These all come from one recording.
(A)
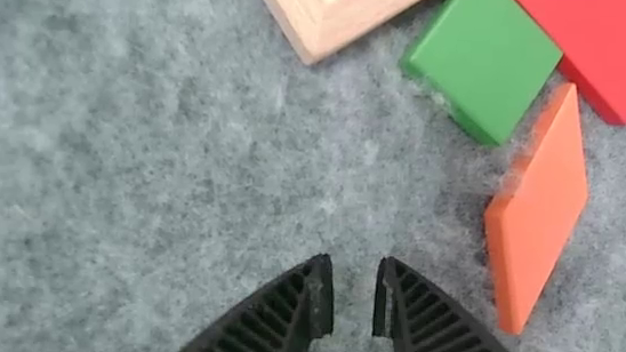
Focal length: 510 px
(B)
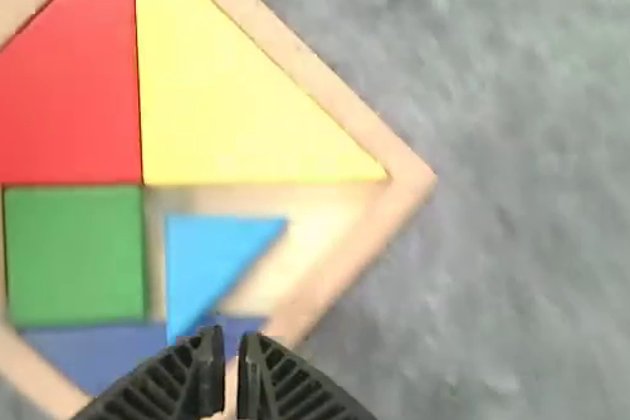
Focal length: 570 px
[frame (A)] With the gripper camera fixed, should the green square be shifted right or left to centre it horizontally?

Left

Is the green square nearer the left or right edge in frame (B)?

Left

